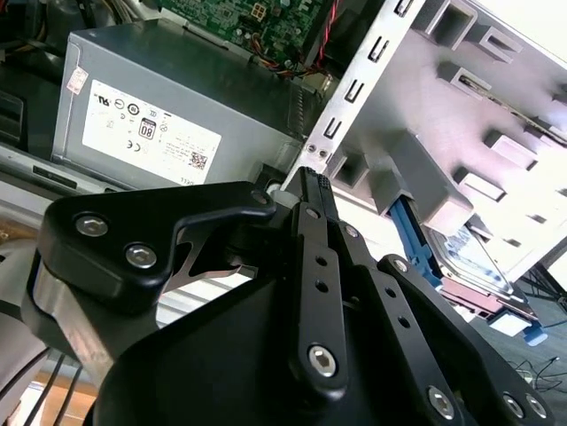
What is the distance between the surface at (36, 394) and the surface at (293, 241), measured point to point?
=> 51.9 centimetres
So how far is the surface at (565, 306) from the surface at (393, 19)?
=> 134.3 centimetres
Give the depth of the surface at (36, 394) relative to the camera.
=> 44.4 centimetres
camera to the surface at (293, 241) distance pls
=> 10.2 centimetres
